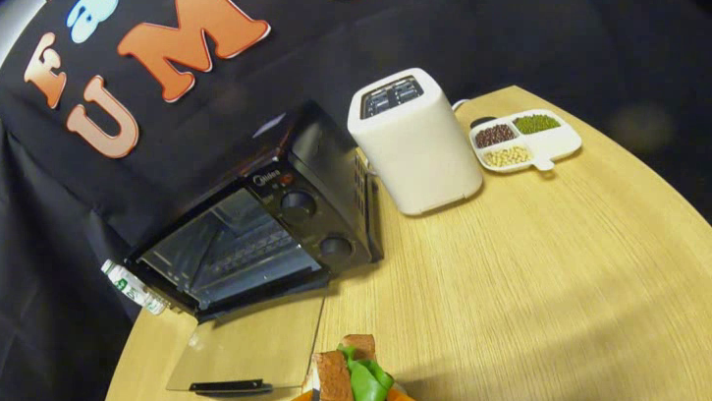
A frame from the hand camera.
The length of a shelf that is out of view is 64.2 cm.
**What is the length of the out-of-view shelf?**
The out-of-view shelf is 64.2 cm long.

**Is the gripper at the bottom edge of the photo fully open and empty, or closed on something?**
The gripper is closed on something.

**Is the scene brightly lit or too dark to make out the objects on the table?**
Brightly lit

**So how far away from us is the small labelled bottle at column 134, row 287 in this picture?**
56.2 centimetres.

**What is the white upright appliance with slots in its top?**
A toaster

